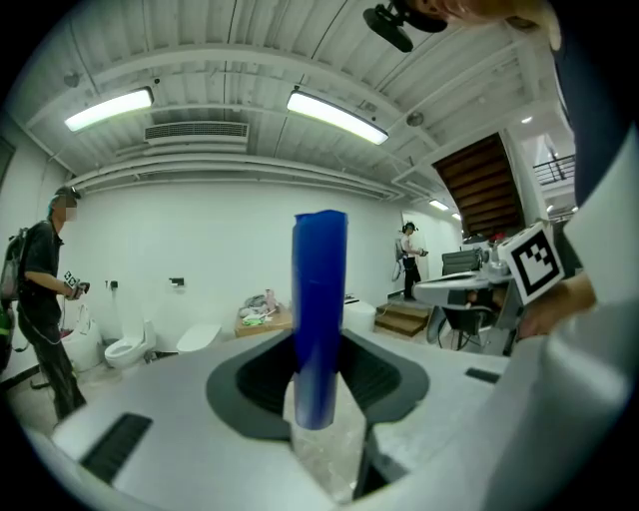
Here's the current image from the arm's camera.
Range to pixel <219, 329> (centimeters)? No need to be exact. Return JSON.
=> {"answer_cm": 142}
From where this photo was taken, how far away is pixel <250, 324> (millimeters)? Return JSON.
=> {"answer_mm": 1207}
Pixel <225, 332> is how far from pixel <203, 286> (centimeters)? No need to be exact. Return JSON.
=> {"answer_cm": 67}
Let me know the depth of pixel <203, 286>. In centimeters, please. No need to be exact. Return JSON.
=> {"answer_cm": 163}
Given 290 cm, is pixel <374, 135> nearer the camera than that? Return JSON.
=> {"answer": true}
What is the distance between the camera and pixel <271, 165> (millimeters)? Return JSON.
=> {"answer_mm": 1824}
